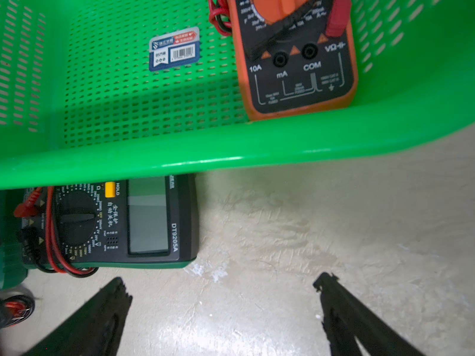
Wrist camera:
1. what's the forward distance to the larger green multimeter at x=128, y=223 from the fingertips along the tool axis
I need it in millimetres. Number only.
73
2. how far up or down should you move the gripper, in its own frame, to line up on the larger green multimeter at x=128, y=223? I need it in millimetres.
down 22
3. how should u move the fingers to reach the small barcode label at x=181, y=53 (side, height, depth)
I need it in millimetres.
left 42, up 101, forward 164
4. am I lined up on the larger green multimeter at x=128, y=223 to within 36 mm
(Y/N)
N
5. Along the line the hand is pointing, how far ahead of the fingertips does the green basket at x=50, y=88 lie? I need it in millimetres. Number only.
187
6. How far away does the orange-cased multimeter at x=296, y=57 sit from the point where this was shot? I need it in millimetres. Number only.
135
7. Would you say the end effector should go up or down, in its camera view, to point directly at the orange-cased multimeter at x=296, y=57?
up
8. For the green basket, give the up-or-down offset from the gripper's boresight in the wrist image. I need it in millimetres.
up 70
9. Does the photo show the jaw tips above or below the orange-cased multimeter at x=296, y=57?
below
